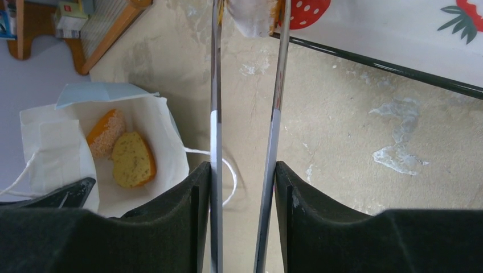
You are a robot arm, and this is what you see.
[request] Would taping a card over the left half of the image leave the strawberry-print tray at [414, 38] mostly uncovered?
[reply] Yes
[request] If the strawberry-print tray at [414, 38] were pushed sideways toward the image's middle, would it go left or right?
[reply] Left
